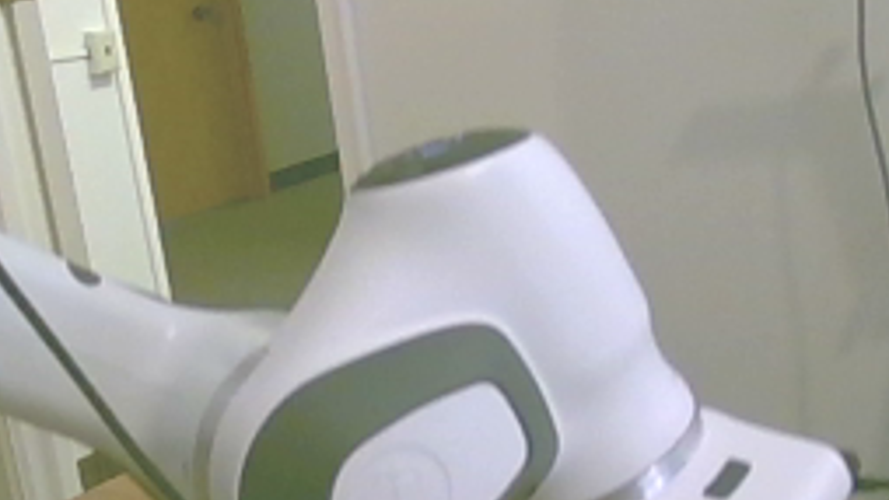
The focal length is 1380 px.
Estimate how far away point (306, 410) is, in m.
0.427
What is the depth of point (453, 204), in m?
0.454
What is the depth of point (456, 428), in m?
0.436
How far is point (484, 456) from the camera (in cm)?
44.1
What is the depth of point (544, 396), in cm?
45.9
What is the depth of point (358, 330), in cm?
44.5
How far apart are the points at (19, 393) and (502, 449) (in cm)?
18.3
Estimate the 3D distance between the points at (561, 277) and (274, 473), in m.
0.117
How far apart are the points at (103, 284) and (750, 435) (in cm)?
24.7
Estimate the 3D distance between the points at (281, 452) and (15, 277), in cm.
13.6
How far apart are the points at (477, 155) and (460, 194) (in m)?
0.015
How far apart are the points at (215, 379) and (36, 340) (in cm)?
7.3
